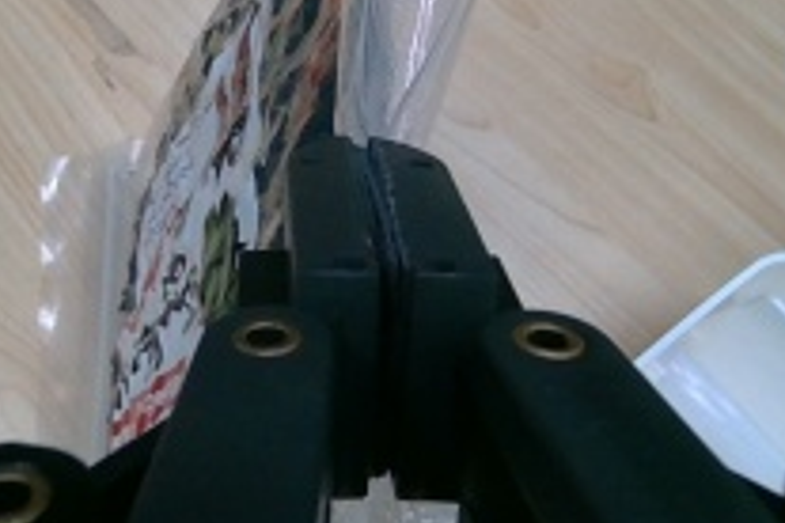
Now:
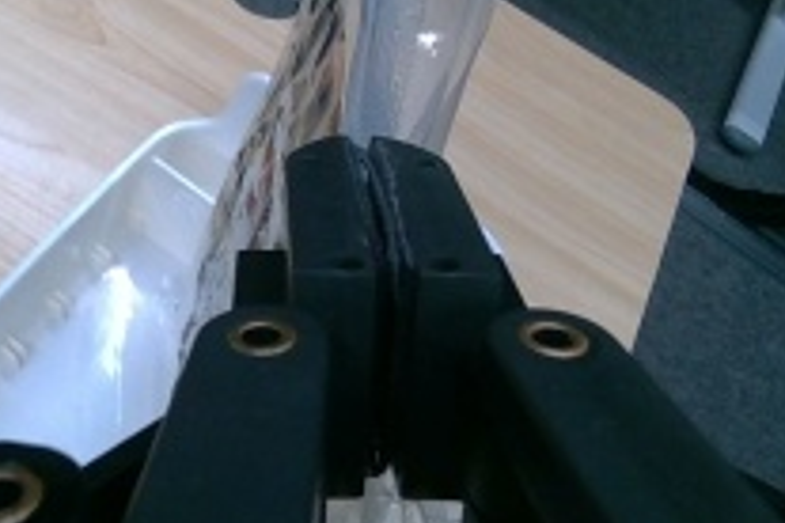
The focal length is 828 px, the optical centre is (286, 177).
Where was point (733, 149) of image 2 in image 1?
out of view
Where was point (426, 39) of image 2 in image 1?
moved
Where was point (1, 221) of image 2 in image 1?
[537, 300]
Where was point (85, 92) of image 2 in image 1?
[630, 172]
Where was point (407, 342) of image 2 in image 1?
on the gripper
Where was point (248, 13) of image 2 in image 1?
out of view
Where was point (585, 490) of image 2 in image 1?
on the gripper
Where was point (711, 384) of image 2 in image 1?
out of view
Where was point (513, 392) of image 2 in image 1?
on the gripper
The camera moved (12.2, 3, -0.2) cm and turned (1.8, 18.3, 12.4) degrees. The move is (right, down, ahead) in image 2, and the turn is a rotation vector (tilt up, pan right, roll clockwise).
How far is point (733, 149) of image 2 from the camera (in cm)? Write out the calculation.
Same point in image 1: out of view, so can't triangulate
Estimated depth ≈ 134.7 cm
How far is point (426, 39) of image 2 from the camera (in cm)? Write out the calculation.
Same point in image 1: it moved, so can't triangulate
Estimated depth ≈ 12.7 cm
